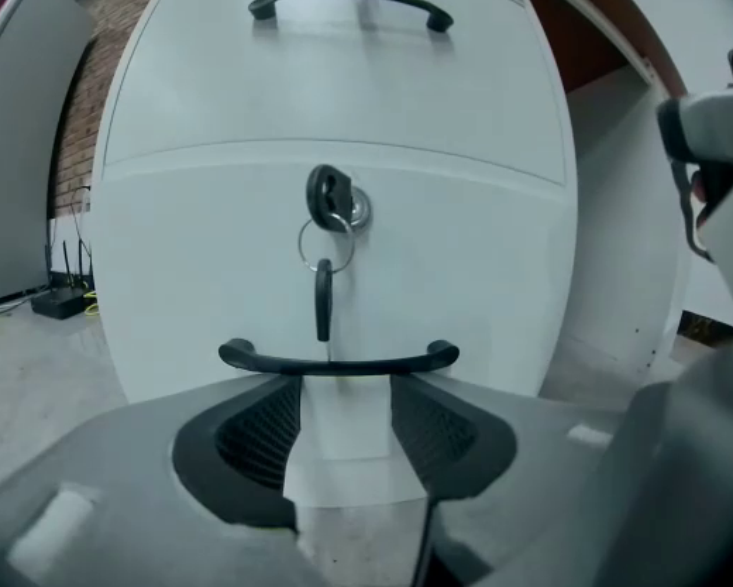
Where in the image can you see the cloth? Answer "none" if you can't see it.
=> none
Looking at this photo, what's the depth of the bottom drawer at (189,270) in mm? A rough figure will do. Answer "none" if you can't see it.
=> 87
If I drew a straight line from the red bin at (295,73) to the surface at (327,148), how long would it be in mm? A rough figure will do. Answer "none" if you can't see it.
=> none
